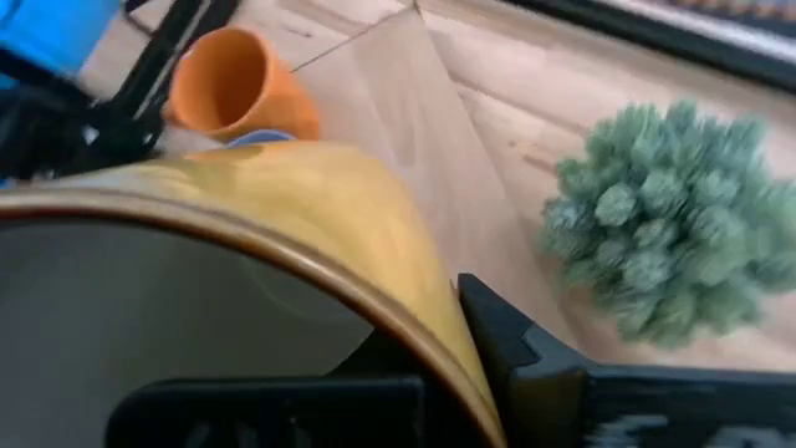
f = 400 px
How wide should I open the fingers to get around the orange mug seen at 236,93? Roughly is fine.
4 in.
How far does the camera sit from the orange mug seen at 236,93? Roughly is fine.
14 in.
